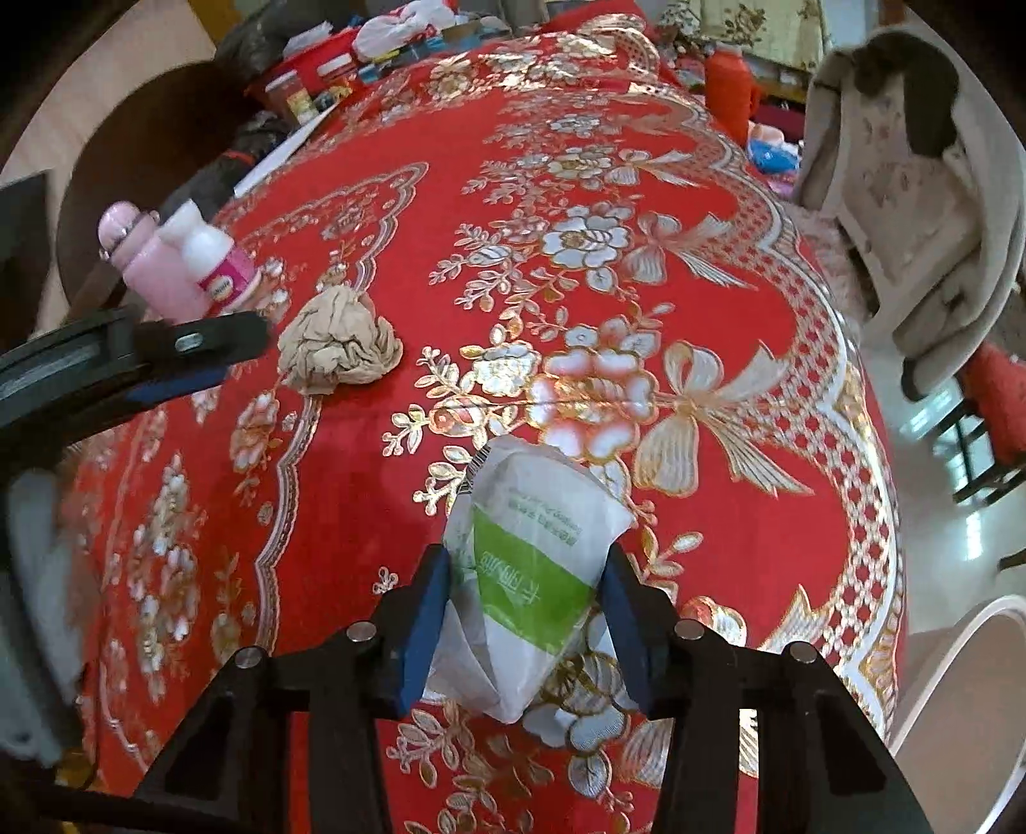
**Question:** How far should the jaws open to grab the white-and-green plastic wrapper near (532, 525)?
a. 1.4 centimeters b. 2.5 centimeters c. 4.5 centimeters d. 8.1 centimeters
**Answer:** c.

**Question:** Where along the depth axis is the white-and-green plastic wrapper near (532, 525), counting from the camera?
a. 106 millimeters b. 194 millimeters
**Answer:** a.

